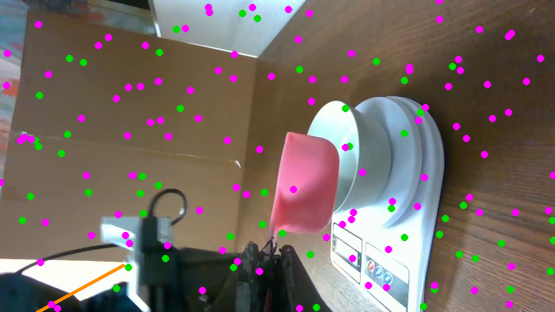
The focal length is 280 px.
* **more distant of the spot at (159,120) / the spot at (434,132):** the spot at (159,120)
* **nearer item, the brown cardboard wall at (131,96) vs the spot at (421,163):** the spot at (421,163)
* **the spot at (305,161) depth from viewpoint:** 113 mm
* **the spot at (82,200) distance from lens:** 948 mm
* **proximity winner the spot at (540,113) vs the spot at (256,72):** the spot at (540,113)
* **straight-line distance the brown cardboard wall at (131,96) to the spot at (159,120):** 125 mm
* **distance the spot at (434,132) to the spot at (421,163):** 31 mm
